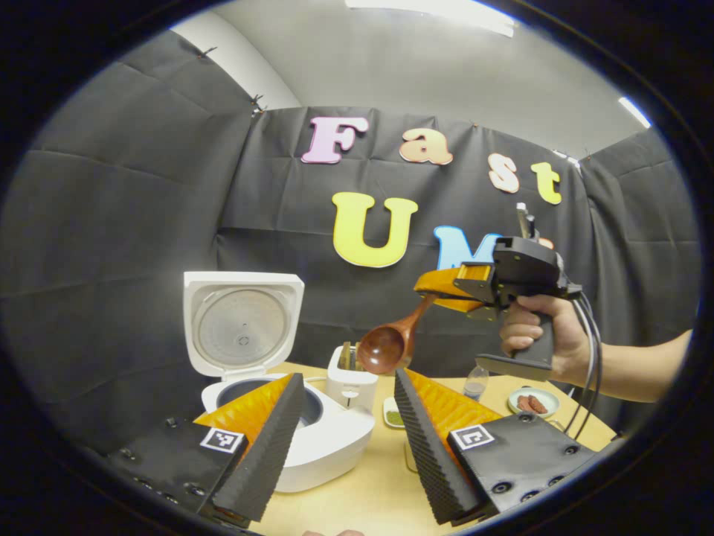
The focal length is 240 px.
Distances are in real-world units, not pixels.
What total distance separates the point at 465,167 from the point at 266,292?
104.2 cm

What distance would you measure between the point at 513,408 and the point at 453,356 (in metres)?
0.432

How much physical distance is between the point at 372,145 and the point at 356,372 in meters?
1.064

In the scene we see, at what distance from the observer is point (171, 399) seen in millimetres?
618

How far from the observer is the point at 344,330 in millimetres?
988

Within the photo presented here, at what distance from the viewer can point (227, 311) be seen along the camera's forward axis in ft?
1.304

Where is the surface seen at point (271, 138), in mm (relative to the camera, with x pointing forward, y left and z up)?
(994, 426, 756)

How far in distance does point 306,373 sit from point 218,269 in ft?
2.166

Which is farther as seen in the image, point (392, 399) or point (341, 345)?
point (341, 345)

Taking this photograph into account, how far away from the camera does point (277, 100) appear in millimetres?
1748

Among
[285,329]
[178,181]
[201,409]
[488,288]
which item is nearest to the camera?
[488,288]

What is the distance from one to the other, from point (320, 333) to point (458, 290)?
2.738ft

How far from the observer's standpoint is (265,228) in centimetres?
97.8

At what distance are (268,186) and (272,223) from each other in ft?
0.694

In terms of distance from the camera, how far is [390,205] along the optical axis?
0.976 metres

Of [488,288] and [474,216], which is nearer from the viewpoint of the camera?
[488,288]

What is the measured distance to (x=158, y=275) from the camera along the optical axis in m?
0.645

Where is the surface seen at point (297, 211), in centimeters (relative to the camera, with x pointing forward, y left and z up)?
(98.7, 25.9, 28.4)

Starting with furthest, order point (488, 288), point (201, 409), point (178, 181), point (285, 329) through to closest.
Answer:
point (201, 409) → point (178, 181) → point (285, 329) → point (488, 288)

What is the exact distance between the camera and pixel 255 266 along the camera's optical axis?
97.6cm

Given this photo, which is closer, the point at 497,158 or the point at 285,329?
the point at 285,329

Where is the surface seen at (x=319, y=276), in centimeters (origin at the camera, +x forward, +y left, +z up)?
(98.8, 15.8, -4.1)

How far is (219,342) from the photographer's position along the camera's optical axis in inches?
15.86
